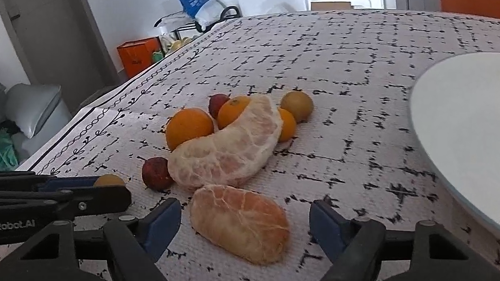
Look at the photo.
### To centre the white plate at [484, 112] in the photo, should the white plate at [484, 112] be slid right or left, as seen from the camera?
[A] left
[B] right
A

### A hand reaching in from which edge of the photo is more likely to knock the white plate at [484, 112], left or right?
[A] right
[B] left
A

